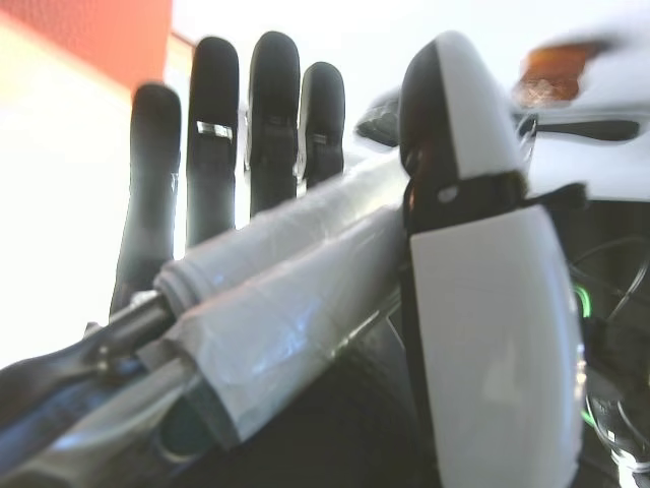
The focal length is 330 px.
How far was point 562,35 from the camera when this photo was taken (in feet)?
0.668

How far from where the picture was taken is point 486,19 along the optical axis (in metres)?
0.204

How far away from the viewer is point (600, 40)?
0.659 ft

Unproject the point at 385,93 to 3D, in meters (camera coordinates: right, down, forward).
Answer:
(0.061, -0.174, 0.329)

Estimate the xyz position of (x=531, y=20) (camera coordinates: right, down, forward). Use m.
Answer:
(0.132, -0.155, 0.196)

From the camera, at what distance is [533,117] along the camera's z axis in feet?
1.043

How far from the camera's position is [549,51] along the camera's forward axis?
0.216m

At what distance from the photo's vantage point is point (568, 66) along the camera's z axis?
21.0 cm

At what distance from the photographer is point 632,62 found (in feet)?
0.705

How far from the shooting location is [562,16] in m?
0.189

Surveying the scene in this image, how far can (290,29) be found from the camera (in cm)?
24.9

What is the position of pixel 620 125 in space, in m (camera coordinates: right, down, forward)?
(0.270, -0.126, 0.280)
